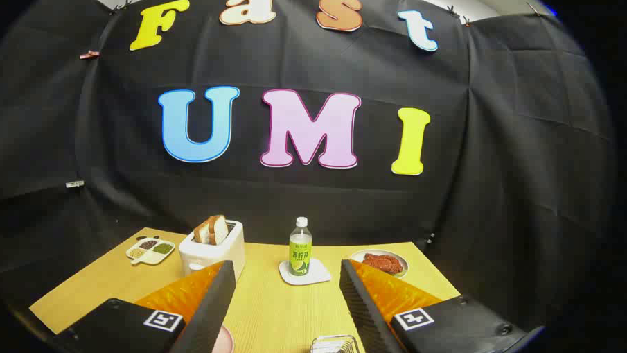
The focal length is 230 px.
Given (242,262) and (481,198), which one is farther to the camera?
(481,198)

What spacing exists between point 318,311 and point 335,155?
59.8 centimetres

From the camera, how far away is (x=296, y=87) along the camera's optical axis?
2.535 ft

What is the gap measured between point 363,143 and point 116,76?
1.197m

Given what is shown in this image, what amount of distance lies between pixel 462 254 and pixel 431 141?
1.927ft

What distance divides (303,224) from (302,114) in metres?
0.455

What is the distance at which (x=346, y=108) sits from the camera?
0.804m

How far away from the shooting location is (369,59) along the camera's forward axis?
0.780 m

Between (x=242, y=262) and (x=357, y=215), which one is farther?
(x=357, y=215)

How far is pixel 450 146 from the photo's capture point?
0.877 metres

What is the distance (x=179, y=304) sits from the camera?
0.079 m

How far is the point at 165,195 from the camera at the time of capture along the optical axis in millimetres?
811

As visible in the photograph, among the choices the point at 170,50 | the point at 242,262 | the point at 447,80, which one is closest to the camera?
the point at 242,262

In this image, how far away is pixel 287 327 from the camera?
39.1 centimetres

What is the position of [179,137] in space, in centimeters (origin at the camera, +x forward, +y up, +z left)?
(76.4, 17.5, 51.7)

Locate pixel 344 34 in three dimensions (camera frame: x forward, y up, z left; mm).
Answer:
(748, 660, -143)

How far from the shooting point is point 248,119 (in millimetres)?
780

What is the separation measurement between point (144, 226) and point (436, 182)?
1.360m

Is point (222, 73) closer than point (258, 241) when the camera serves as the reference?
Yes

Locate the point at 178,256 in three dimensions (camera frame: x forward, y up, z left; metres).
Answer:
(0.638, -0.323, 0.459)

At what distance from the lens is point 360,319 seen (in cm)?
9.5

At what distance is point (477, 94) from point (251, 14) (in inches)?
42.59

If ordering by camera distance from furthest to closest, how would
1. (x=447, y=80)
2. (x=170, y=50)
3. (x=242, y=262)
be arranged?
(x=447, y=80) > (x=170, y=50) > (x=242, y=262)
